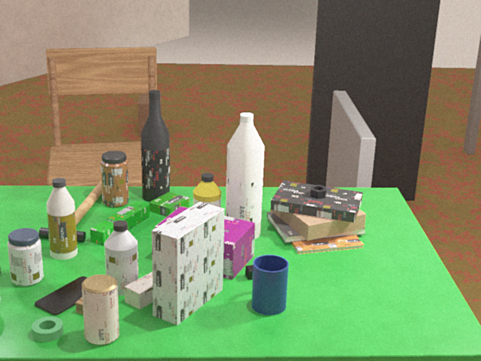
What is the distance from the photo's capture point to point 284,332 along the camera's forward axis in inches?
59.36

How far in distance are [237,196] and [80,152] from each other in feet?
4.338

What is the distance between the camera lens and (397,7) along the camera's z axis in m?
3.389

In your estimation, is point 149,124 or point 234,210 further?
point 149,124

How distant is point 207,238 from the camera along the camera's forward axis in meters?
1.541

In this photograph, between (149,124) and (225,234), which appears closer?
(225,234)

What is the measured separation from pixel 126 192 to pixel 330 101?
173.4cm

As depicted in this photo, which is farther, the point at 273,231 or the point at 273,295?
the point at 273,231

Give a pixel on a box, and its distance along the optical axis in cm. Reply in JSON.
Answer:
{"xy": [187, 262], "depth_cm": 149.6}

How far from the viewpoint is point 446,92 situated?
558.0 cm

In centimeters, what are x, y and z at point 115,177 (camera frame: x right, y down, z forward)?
(-32.6, -0.7, 198.1)

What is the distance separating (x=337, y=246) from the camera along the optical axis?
6.015 feet

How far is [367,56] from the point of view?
11.376ft

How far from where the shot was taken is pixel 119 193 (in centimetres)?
200.1

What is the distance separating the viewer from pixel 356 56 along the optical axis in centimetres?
346.5

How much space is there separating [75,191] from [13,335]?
693 mm

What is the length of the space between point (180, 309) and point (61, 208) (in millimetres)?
391

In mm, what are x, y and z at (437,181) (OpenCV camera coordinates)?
(1038, 6, 4009)
